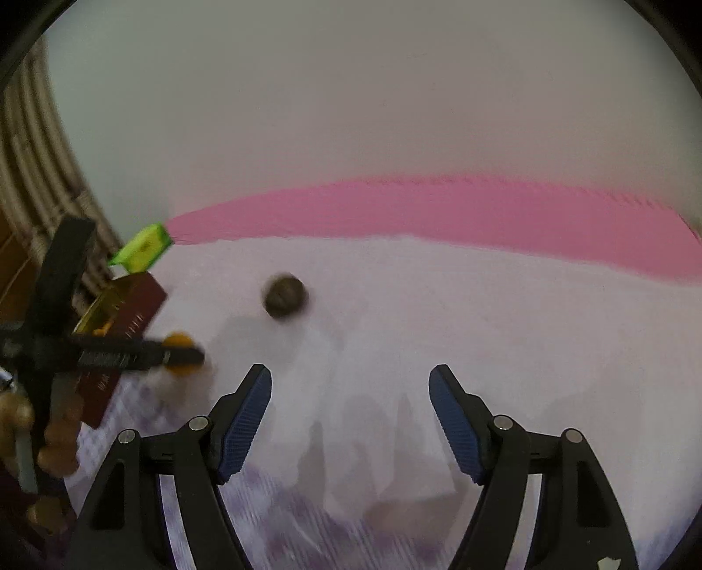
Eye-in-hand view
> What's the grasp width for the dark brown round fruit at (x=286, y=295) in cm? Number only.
4.1
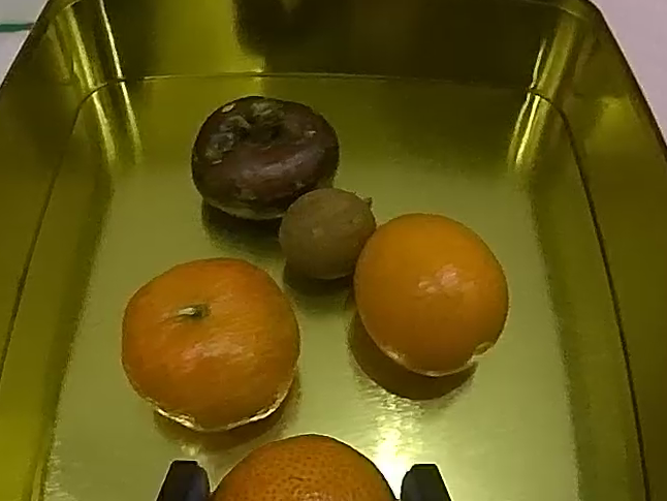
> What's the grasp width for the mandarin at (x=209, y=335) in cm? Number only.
4.0
